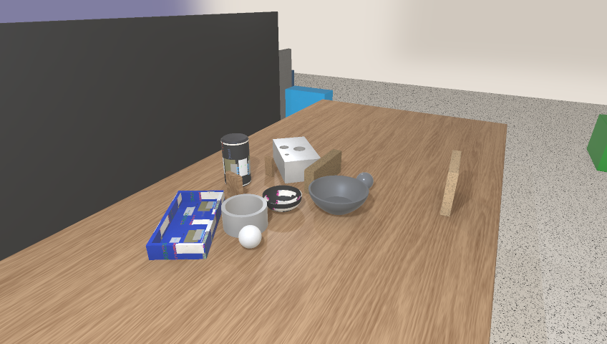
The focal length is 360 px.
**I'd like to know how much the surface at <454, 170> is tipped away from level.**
~2°

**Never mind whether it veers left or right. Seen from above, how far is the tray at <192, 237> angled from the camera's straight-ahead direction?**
~2°

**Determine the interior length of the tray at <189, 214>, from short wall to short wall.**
~18.5 cm

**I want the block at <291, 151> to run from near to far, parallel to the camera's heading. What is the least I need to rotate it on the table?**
~15°

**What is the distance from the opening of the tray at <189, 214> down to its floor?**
~2.4 cm

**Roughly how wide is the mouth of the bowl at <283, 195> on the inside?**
~8.5 cm

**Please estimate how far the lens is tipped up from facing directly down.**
~64°

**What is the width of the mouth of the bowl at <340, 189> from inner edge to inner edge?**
~12.4 cm

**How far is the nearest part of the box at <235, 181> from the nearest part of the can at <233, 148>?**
~2.7 cm

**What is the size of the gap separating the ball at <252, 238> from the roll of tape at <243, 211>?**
~0.6 cm

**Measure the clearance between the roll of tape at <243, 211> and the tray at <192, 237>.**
~1.2 cm

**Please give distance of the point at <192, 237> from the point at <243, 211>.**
~12.4 cm

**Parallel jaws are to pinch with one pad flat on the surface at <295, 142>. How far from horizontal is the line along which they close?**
~89°

